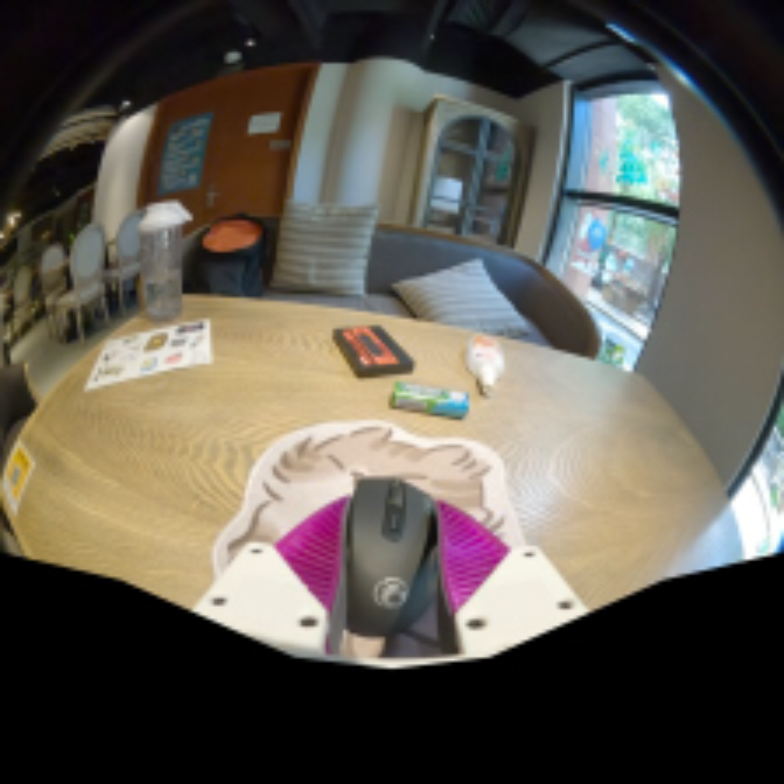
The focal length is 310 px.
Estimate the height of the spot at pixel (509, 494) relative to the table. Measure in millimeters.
0
